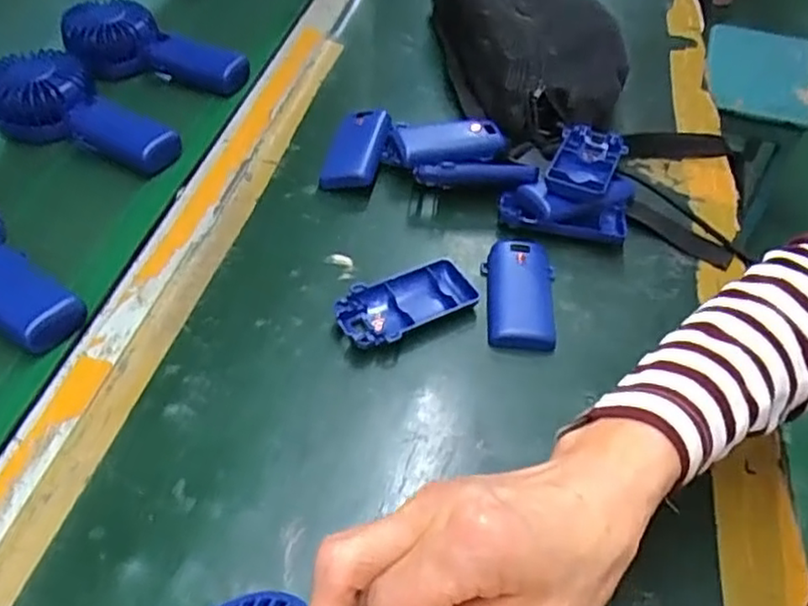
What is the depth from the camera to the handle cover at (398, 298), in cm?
44.4
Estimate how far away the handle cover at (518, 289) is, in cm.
45.8
